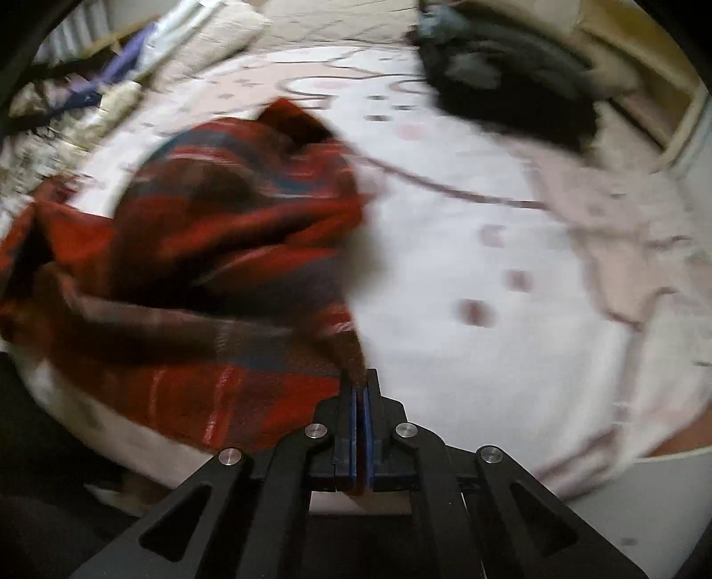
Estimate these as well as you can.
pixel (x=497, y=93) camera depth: 25.6 centimeters
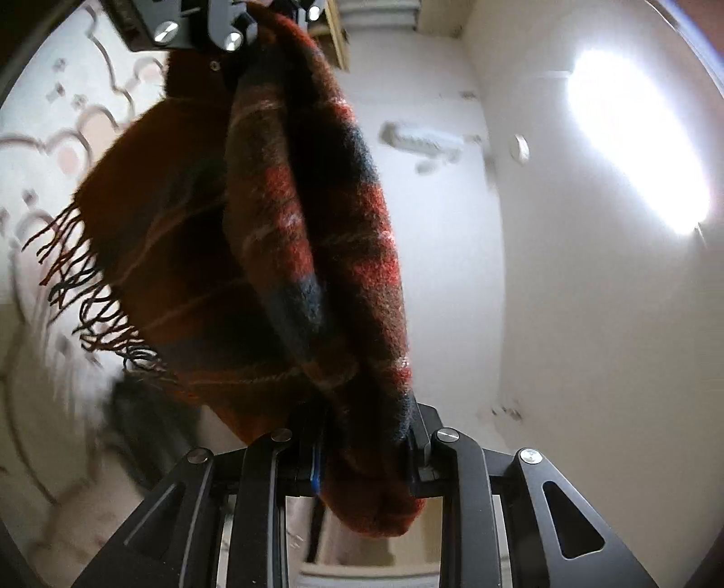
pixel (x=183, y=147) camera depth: 7.4 centimeters
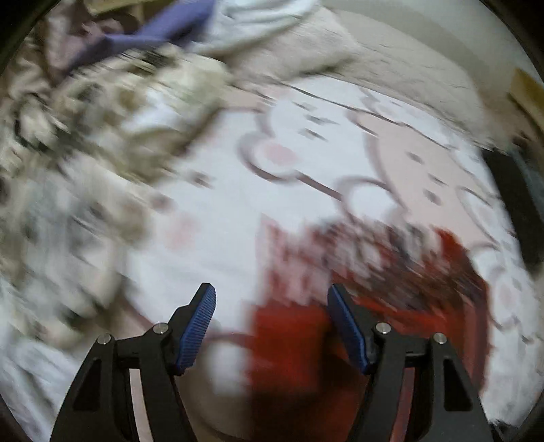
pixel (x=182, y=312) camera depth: 8.6 centimeters
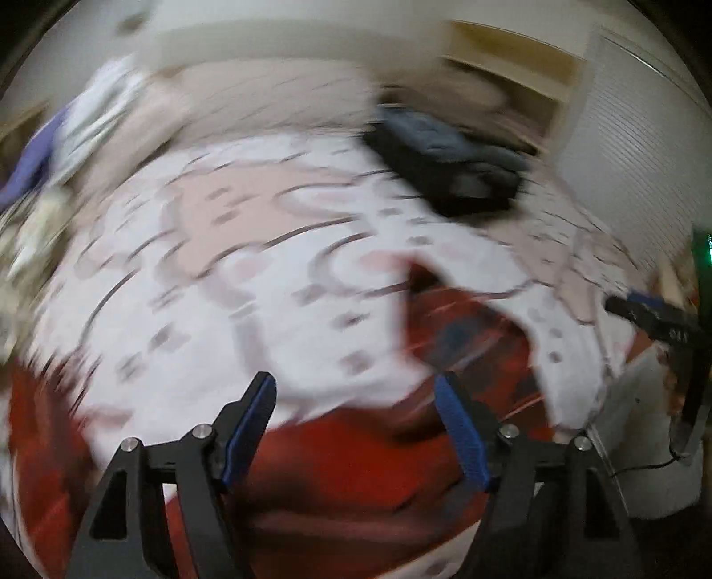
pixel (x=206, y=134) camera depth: 53.7 centimeters
